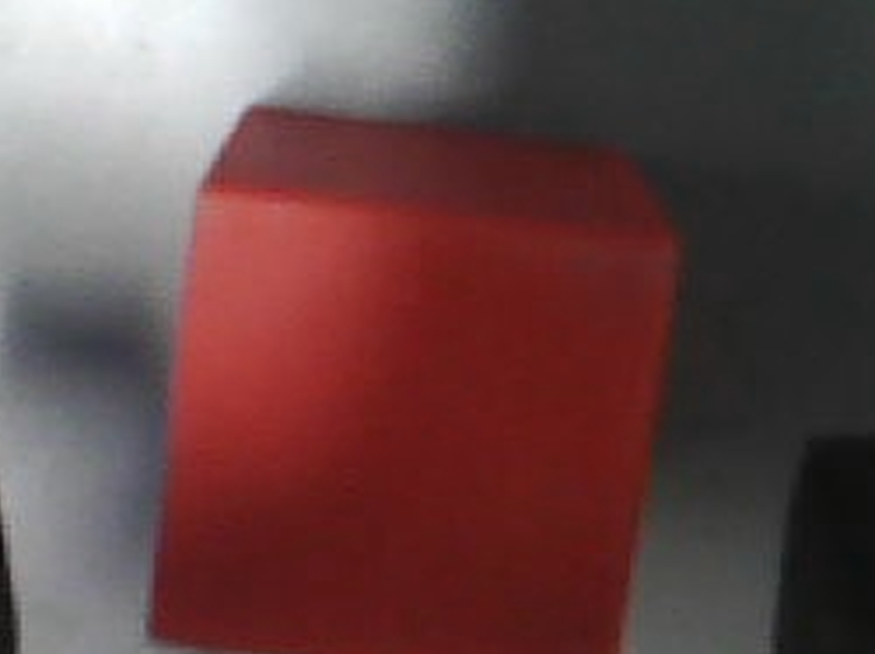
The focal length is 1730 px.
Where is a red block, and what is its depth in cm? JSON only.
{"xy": [421, 344], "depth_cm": 11.9}
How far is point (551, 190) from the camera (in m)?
0.13
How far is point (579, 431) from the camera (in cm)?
11.9
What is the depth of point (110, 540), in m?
0.16
